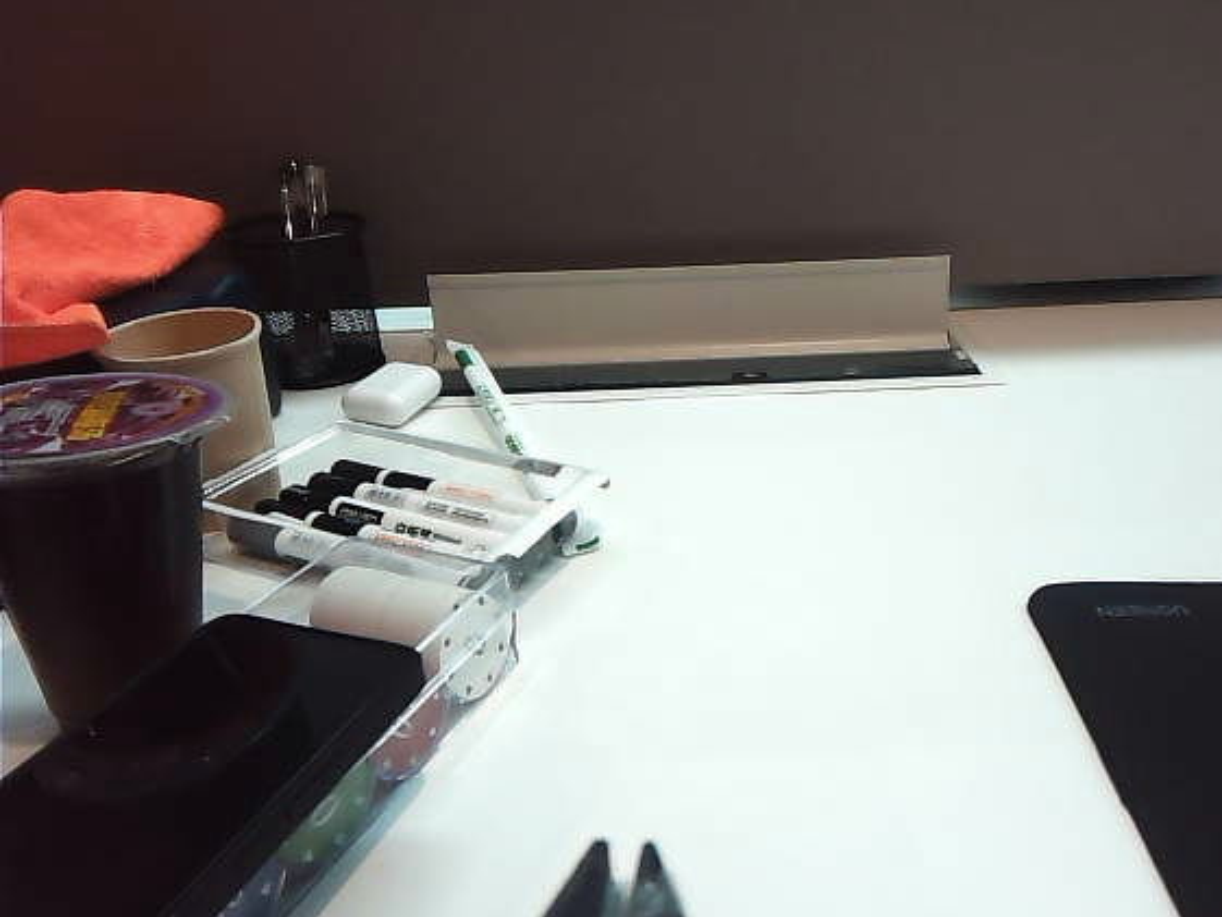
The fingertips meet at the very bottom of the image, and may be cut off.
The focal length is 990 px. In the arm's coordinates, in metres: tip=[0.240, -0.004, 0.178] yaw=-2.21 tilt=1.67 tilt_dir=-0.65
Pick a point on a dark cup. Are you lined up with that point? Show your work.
Dark cup: pixel (99, 549)
Where the gripper would land if lowered straight down: below the image
Error right in the image ≈ -0.185 m
Error up in the image ≈ 0.198 m
Image right, in the arm's axes = (cos(yaw), sin(yaw)) = (cos(-2.21), sin(-2.21)) = (-0.597, -0.803)
Image up, in the arm's axes = (-sin(yaw), cos(yaw)) = (0.803, -0.597)
Move = error right × image right + error up × image up = -0.185 × (-0.597, -0.803) + 0.198 × (0.803, -0.597) = (0.269, 0.030) m
New position = tip + move = (0.240, -0.004) + (0.269, 0.030) = (0.509, 0.026) m
Distance to move = √(0.269² + 0.030²) = 0.271 m
Lined up (within 0.02 m)? 0.271 ≥ 0.02, so no
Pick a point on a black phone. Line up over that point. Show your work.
Black phone: pixel (175, 789)
Where the gripper would land if lowered straight down: below the image
Error right in the image ≈ -0.134 m
Error up in the image ≈ 0.127 m
Image right, in the arm's axes = (cos(yaw), sin(yaw)) = (cos(-2.21), sin(-2.21)) = (-0.597, -0.803)
Image up, in the arm's axes = (-sin(yaw), cos(yaw)) = (0.803, -0.597)
Move = error right × image right + error up × image up = -0.134 × (-0.597, -0.803) + 0.127 × (0.803, -0.597) = (0.182, 0.032) m
New position = tip + move = (0.240, -0.004) + (0.182, 0.032) = (0.422, 0.028) m
Distance to move = √(0.182² + 0.032²) = 0.185 m
Lined up already (within 0.02 m)? 0.185 ≥ 0.02, so no
